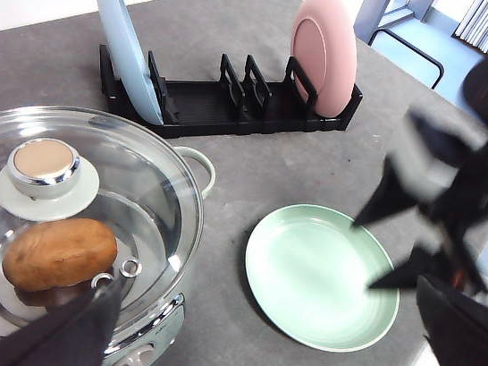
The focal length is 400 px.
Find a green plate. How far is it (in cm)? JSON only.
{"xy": [313, 266], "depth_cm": 53.4}
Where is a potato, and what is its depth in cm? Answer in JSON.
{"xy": [64, 252], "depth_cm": 35.7}
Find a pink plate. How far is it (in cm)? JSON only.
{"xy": [323, 45], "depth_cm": 62.1}
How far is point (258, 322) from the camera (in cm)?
46.7
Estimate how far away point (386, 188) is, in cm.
38.0
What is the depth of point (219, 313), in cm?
46.1
